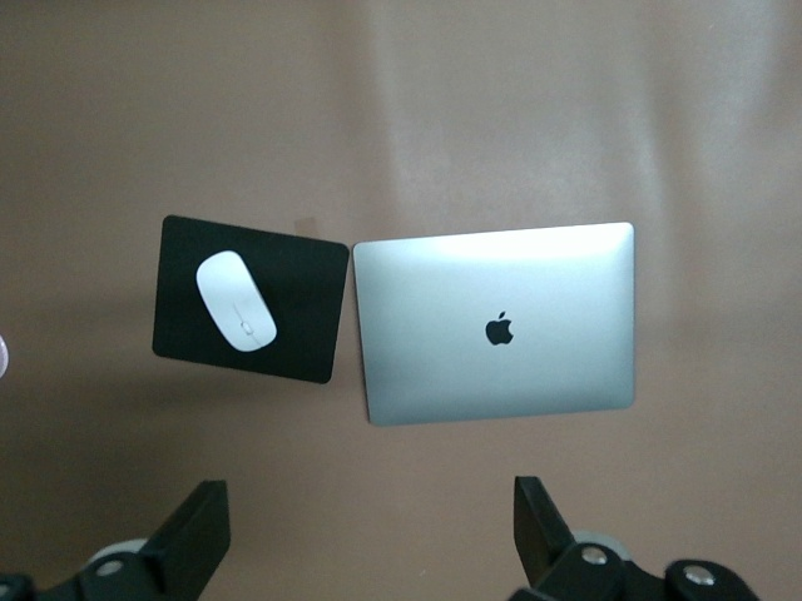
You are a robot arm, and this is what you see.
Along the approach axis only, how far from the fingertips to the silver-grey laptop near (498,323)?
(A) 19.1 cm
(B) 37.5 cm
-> B
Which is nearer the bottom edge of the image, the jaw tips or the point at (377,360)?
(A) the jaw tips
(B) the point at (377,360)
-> A
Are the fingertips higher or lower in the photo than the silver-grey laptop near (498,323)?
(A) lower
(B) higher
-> A
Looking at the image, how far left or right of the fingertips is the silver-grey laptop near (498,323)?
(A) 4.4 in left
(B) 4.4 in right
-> B
